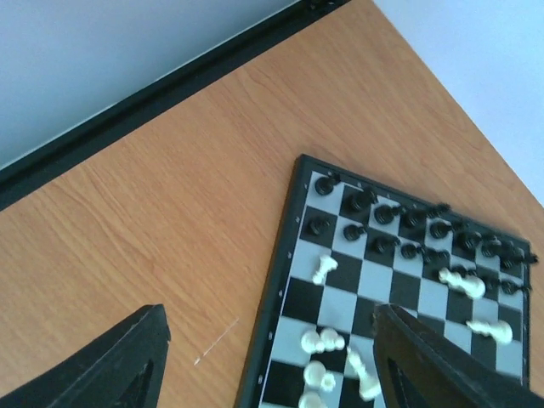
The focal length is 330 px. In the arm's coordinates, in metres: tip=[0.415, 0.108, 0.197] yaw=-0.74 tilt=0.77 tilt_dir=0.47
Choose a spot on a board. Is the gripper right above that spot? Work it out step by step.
Board: pixel (369, 278)
Where the gripper would land: (197, 308)
Gap right in the image ≈ 0.146 m
Gap up in the image ≈ 0.025 m
Image right, in the arm's axes = (cos(yaw), sin(yaw)) = (cos(-0.74), sin(-0.74)) = (0.738, -0.674)
Image up, in the arm's axes = (-sin(yaw), cos(yaw)) = (0.674, 0.738)
Move = gap right × image right + gap up × image up = 0.146 × (0.738, -0.674) + 0.025 × (0.674, 0.738) = (0.125, -0.080) m
Target = tip + move = (0.415, 0.108) + (0.125, -0.080) = (0.540, 0.028) m
Length of the move = √(0.125² + (-0.080)²) = 0.148 m
Lined up (within 0.02 m)? 0.148 ≥ 0.02, so no
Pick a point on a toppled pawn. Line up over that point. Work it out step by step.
Toppled pawn: pixel (499, 331)
Where the gripper would land: (197, 308)
Gap right in the image ≈ 0.278 m
Gap up in the image ≈ -0.023 m
Image right, in the arm's axes = (cos(yaw), sin(yaw)) = (cos(-0.74), sin(-0.74)) = (0.738, -0.674)
Image up, in the arm's axes = (-sin(yaw), cos(yaw)) = (0.674, 0.738)
Move = gap right × image right + gap up × image up = 0.278 × (0.738, -0.674) + (-0.023) × (0.674, 0.738) = (0.190, -0.204) m
Target = tip + move = (0.415, 0.108) + (0.190, -0.204) = (0.605, -0.096) m
Length of the move = √(0.190² + (-0.204)²) = 0.279 m
Lined up before the move (within 0.02 m)? 0.279 ≥ 0.02, so no
